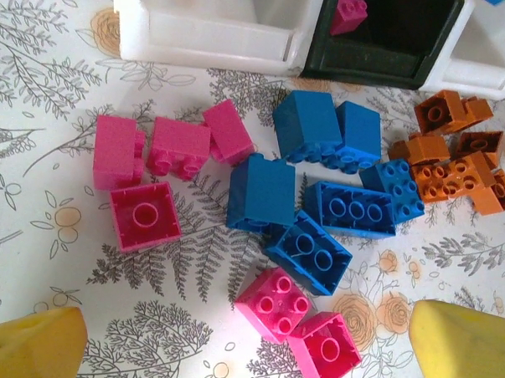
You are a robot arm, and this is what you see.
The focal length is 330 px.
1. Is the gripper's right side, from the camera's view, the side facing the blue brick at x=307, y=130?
Yes.
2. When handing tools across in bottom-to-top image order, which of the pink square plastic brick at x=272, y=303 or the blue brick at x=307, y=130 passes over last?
The blue brick.
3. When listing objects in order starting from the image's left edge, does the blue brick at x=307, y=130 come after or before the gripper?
After.
